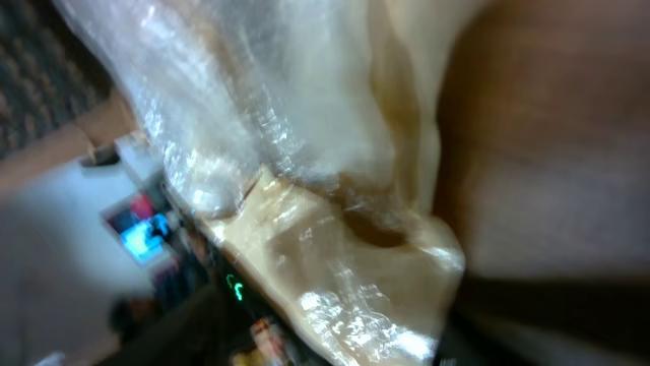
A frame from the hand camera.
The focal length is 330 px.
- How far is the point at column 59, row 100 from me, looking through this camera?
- 0.38 m
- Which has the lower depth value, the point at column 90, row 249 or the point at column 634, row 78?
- the point at column 634, row 78
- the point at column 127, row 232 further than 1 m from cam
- yes
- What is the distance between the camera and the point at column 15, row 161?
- 0.40 m
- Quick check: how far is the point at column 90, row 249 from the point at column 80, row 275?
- 0.25 m
